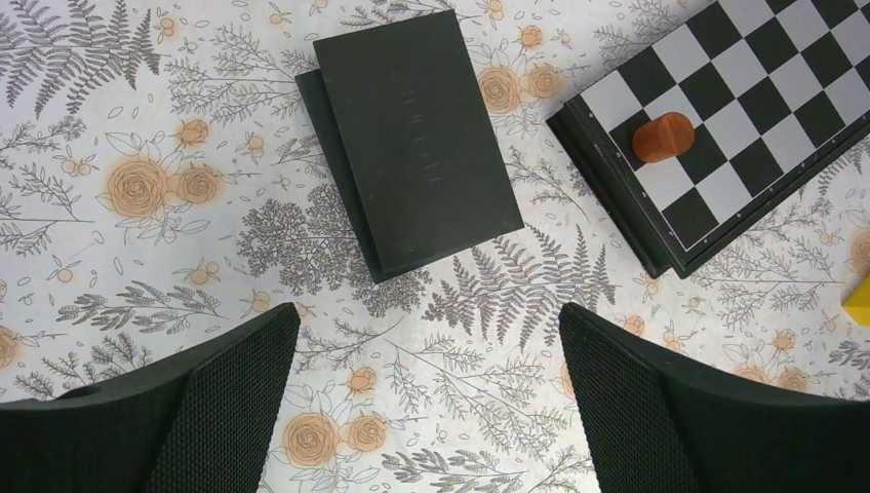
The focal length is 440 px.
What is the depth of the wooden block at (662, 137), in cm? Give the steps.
Real size: about 2.7 cm
Opposite edges: (655, 119), (670, 156)
Apparent size = sqrt((670 - 655)^2 + (156 - 119)^2) = 40 px
Distance from the camera = focal length * real size / apparent size = 440 * 2.7 / 40 = 29.7 cm
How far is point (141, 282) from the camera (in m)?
0.310
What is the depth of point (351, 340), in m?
0.327
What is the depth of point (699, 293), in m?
0.366
